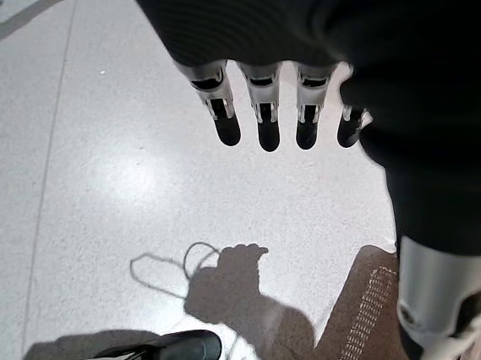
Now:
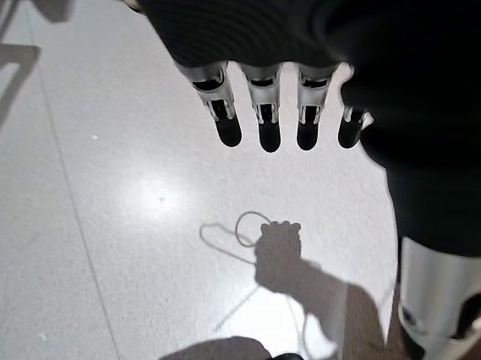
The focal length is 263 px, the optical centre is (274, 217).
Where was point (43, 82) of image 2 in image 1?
[76, 10]
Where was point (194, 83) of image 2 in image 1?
on the gripper
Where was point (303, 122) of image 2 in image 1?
on the gripper
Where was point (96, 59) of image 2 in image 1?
[134, 11]
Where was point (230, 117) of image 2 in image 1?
on the gripper
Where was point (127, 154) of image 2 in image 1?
[126, 97]
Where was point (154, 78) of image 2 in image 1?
hidden
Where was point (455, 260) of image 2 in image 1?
on the gripper
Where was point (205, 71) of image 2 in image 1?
on the gripper
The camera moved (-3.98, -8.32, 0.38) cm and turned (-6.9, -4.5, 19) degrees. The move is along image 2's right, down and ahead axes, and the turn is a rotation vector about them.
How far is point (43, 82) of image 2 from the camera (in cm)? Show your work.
Match in image 1: (76, 10)
Lens distortion: small
With the camera's turn undone = (76, 10) rotated by (6.9, 4.5, -19) degrees = (29, 48)
Shift in y = 48 − 82 = -34 px
Pixels from centre = 48 − 217 = -169 px
Depth = (focal length × move down − pixels from centre × move ahead) / shift = (263 × (-8.32) − (-169) × 0.38) / (-34) = (-2188.16 − (-64.22)) / (-34) = -2123.94 / (-34) = 62.5 cm
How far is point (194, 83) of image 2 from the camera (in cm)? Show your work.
Match in image 1: it moves with the camera, so can't triangulate
Estimated depth ≈ 11.2 cm
